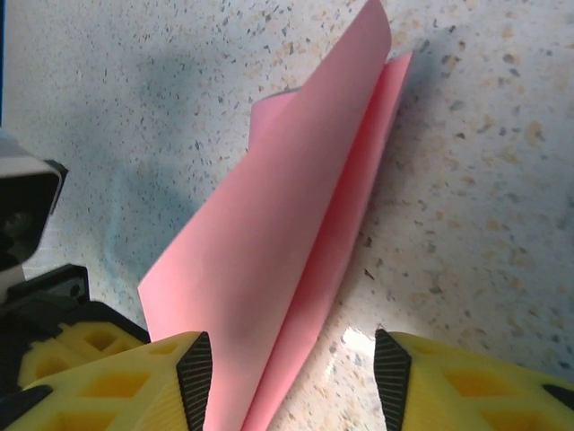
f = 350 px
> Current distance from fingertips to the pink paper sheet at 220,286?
about 2.6cm
